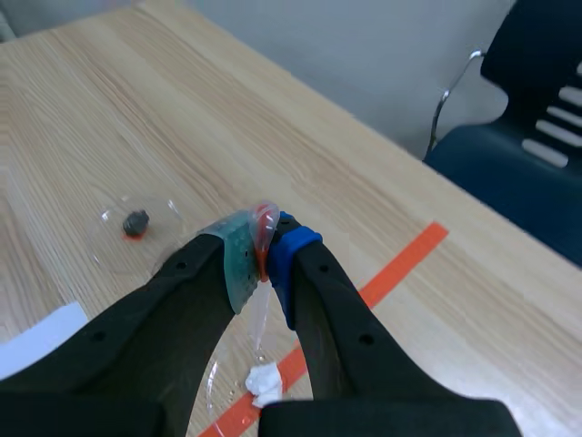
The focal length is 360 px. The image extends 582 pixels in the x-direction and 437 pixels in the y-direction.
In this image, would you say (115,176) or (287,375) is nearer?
(287,375)

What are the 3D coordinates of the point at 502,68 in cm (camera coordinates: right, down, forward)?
(45.3, -32.6, 77.4)

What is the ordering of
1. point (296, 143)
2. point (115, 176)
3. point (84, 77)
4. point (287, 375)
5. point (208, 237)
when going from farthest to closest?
point (84, 77) → point (296, 143) → point (115, 176) → point (287, 375) → point (208, 237)

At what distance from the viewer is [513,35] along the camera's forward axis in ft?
2.370

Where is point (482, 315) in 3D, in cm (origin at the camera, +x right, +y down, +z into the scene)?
(17.4, 9.3, 33.1)

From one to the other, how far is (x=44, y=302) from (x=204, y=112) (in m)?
0.291

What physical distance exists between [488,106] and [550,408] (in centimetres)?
80.5

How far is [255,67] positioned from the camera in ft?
1.788

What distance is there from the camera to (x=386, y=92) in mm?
992

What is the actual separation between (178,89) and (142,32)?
0.586 ft

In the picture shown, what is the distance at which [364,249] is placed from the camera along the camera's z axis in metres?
0.367

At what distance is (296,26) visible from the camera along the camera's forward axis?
0.955 meters

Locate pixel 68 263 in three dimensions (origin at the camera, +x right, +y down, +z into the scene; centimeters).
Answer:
(-22.2, 4.5, 34.2)

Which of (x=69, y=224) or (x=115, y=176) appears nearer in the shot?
(x=69, y=224)

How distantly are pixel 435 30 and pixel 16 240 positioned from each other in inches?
35.40

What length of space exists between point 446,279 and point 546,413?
13.0 cm

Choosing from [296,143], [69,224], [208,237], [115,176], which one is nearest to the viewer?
[208,237]

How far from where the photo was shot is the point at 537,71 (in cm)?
74.3

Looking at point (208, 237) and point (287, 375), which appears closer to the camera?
point (208, 237)

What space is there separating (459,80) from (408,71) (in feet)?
0.421

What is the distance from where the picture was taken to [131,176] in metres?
0.410

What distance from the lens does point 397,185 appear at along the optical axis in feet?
1.376

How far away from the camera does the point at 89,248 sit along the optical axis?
35.2 centimetres
